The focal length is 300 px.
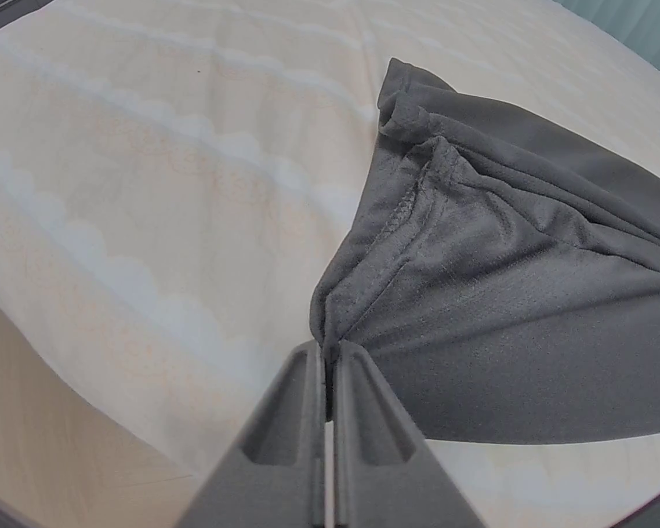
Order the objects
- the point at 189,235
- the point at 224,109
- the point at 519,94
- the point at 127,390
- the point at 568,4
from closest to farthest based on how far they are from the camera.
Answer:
1. the point at 127,390
2. the point at 189,235
3. the point at 224,109
4. the point at 519,94
5. the point at 568,4

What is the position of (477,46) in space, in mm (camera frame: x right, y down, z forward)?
(164, -226, 247)

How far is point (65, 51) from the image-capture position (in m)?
0.15

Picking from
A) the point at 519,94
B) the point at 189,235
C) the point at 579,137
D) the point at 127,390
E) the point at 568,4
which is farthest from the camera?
the point at 568,4

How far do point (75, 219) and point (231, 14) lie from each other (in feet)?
0.74

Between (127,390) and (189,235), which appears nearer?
(127,390)

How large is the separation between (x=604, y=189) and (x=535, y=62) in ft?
0.76

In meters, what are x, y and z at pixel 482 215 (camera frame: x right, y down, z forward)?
(0.070, -0.020, 0.128)

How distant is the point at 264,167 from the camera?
0.13 metres

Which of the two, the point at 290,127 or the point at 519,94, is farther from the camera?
the point at 519,94

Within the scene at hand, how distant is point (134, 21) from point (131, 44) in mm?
50

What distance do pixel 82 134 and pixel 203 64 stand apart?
0.09m

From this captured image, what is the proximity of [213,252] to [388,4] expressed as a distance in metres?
0.35

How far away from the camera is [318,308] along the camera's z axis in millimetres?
110

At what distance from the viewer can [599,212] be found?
0.14 m

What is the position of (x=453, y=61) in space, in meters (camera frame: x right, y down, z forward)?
(0.116, -0.178, 0.219)

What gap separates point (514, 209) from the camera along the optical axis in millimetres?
131

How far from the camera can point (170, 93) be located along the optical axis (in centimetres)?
14.4

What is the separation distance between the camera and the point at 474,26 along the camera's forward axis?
0.905 ft

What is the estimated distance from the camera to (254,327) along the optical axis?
103mm

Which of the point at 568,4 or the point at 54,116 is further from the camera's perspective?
the point at 568,4

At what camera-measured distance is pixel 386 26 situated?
22.9 centimetres

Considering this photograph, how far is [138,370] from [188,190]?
7.5 centimetres
